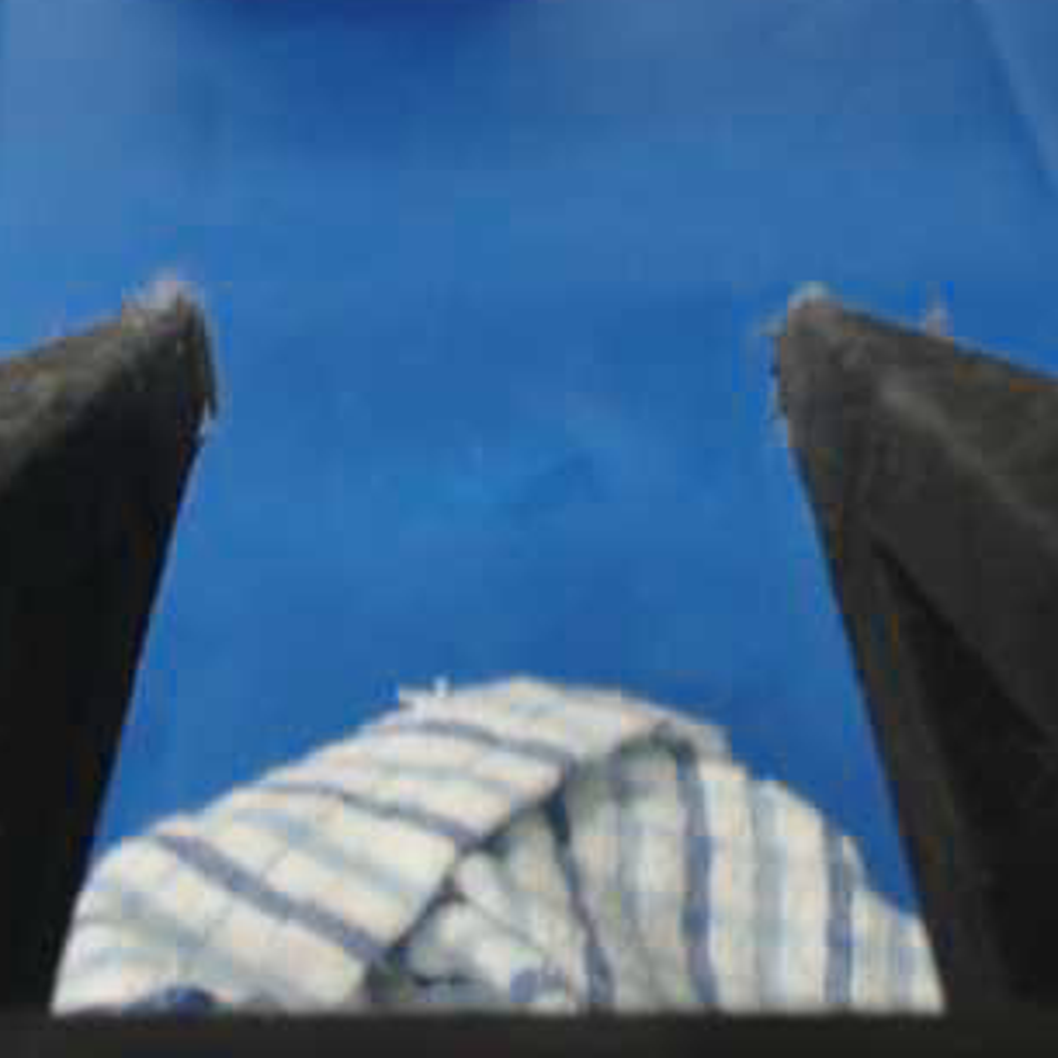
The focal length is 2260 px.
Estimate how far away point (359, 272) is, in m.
0.58
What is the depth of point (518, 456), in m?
0.53
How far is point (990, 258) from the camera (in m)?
0.58
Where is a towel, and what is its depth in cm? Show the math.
Pixel: (515, 848)
Edge pixels: (123, 846), (851, 846)
Apparent size = 851 − 123 = 728 px
Real size ≈ 13.4 cm
Distance = focal length × real size / apparent size = 2260 × 13.4 / 728 = 41.6 cm
